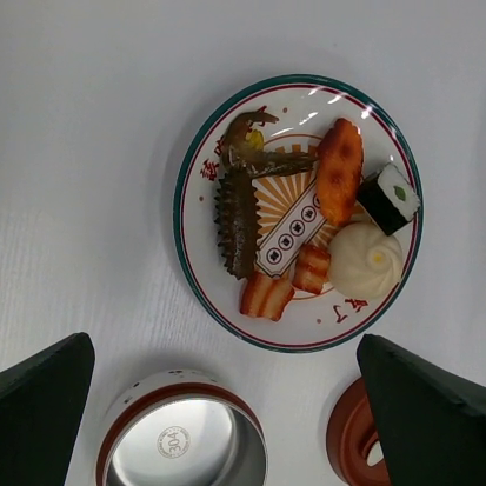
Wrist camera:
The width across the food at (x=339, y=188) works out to thirty-three millimetres.
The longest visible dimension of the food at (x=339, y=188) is eighty millimetres.
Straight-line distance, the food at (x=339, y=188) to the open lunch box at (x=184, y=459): two hundred thirty-two millimetres.
